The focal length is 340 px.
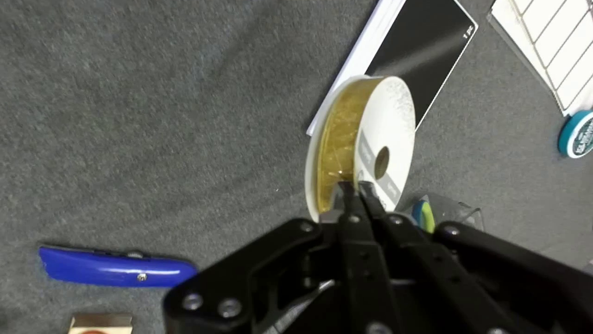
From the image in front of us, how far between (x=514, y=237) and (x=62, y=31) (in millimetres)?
709

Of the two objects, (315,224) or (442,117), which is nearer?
(315,224)

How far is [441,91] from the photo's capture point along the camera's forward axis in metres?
0.41

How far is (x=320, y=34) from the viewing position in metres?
0.32

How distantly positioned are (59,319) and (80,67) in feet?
0.78

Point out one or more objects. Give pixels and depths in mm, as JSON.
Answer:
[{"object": "gold ribbon spool", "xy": [350, 139], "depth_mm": 169}]

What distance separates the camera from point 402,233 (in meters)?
0.12

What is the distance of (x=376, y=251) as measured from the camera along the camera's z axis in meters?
0.10

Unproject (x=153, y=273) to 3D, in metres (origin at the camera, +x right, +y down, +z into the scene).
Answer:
(-0.137, 0.101, 0.326)

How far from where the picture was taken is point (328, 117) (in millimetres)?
178

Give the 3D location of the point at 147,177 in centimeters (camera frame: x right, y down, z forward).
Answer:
(-13.5, 0.8, 30.8)

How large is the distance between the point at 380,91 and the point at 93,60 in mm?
217

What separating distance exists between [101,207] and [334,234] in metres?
0.26

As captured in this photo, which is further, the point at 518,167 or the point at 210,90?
the point at 518,167

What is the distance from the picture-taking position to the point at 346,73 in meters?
0.34

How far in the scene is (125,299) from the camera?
34.2 centimetres

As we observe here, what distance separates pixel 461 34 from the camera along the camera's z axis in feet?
1.27
